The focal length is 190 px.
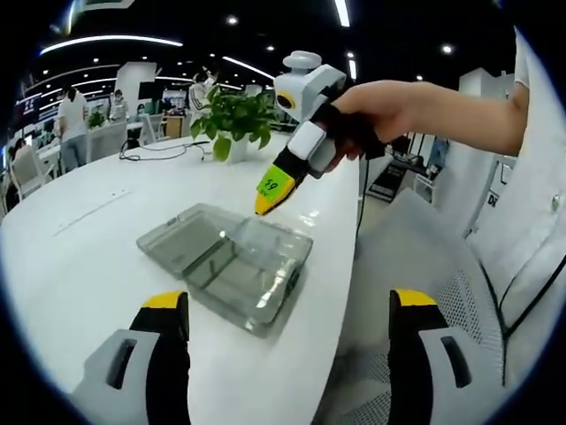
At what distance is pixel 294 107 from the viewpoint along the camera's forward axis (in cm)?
20.0

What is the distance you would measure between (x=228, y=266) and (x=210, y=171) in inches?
17.24

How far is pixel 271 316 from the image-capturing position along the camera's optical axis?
0.164 metres

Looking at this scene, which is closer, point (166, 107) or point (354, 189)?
point (354, 189)

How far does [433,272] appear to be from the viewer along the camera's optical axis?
172 millimetres

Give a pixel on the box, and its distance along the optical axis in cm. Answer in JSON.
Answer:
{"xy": [178, 240], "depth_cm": 25.7}

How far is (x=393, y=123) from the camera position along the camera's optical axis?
0.535 feet

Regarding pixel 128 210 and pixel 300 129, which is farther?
pixel 128 210

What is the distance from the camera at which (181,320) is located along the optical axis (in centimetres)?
6.5

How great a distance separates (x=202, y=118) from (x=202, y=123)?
0.028 meters

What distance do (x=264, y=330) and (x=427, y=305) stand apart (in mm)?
180

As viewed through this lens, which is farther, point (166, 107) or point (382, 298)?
point (166, 107)

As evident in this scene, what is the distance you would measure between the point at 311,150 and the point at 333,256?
234 millimetres

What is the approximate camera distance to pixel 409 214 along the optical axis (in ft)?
0.918

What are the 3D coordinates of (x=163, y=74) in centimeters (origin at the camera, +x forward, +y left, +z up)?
(324.4, 344.4, 380.8)

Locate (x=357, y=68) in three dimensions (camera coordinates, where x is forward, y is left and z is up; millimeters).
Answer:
(3264, -1700, 3435)

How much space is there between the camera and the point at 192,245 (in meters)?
0.254

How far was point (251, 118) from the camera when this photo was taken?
61.6 centimetres
